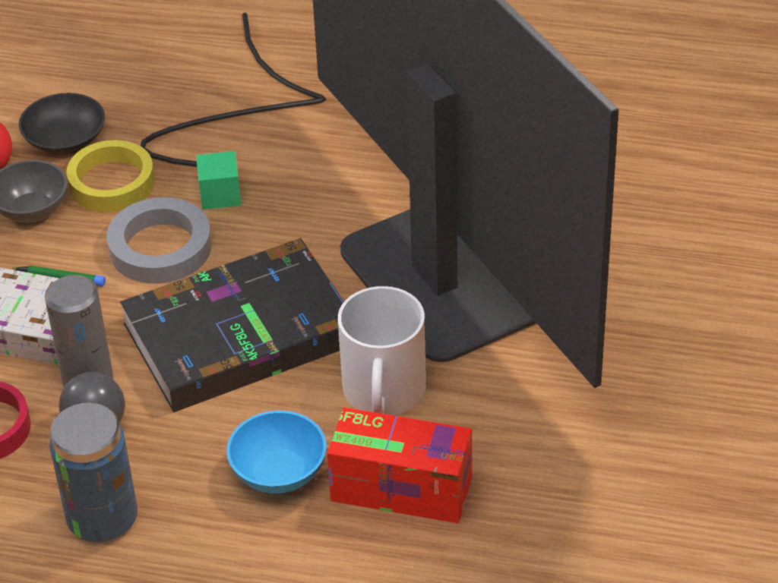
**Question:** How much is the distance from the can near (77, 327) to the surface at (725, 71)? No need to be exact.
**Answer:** 3 ft

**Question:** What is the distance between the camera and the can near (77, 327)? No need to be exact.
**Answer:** 7 ft

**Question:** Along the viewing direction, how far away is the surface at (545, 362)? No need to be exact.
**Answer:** 7 ft

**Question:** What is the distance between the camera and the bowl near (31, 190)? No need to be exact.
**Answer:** 8 ft

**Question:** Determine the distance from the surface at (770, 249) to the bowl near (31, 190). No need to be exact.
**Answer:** 3 ft

